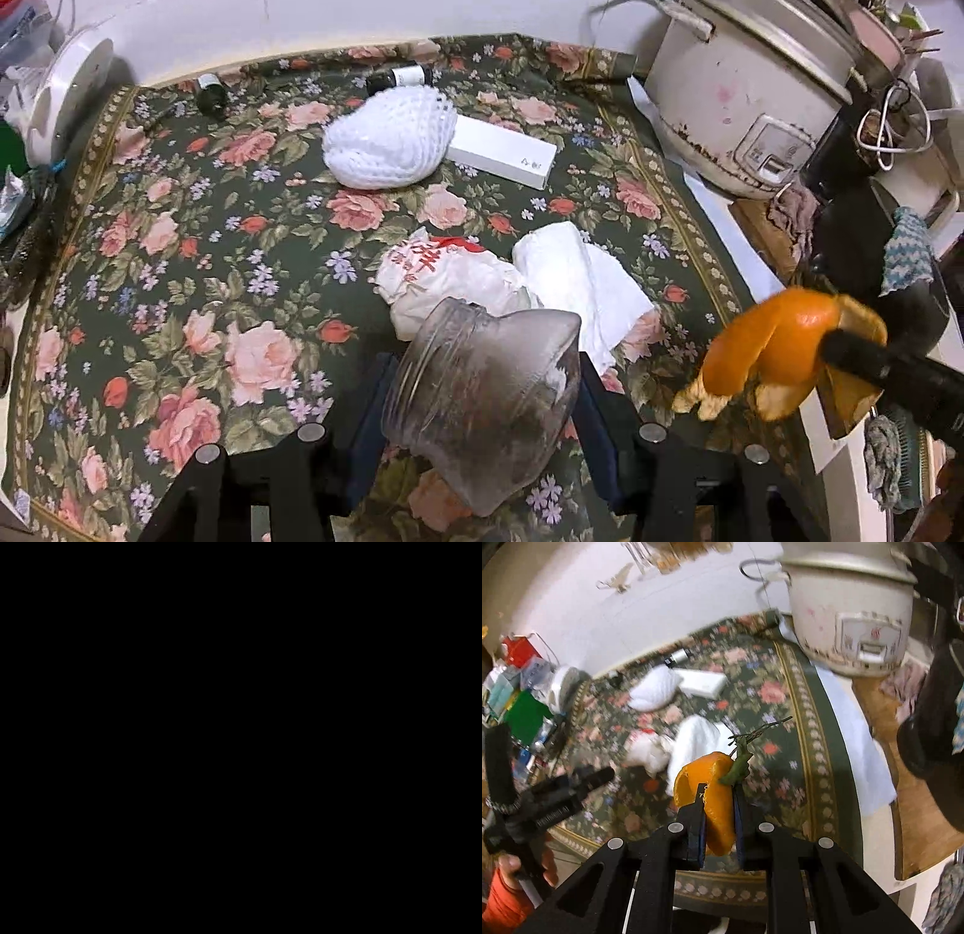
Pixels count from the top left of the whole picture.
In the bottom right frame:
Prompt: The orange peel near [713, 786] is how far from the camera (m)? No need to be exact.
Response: Approximately 0.10 m.

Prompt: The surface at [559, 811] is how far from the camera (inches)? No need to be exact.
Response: Approximately 4 in.

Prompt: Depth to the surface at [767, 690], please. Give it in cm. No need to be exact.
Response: Approximately 32 cm.

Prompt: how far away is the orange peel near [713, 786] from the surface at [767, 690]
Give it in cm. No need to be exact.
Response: Approximately 26 cm.

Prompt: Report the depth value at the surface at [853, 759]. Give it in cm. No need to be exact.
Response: Approximately 20 cm.

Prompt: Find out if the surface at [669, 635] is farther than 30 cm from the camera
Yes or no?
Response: Yes.

